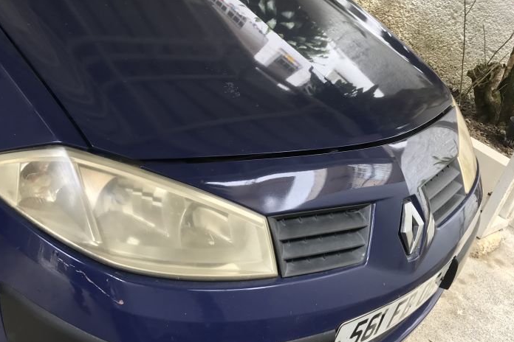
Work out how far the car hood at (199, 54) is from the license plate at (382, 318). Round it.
Approximately 81 cm

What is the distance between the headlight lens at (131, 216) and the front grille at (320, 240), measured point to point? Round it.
Approximately 45 cm

